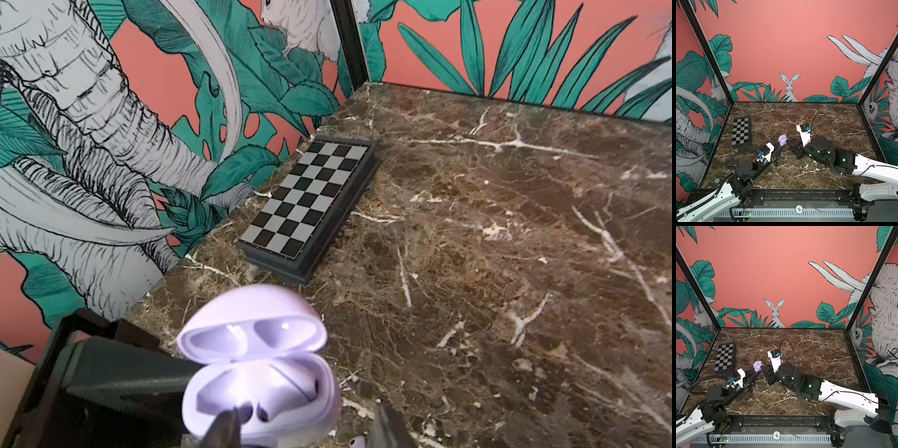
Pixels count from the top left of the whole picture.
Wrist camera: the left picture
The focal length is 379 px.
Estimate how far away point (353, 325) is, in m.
0.461
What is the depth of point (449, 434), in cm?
35.5
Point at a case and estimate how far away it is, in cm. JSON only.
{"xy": [263, 375], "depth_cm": 11.5}
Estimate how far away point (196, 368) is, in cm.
14.2
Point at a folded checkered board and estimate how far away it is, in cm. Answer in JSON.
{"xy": [307, 201], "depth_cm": 58.2}
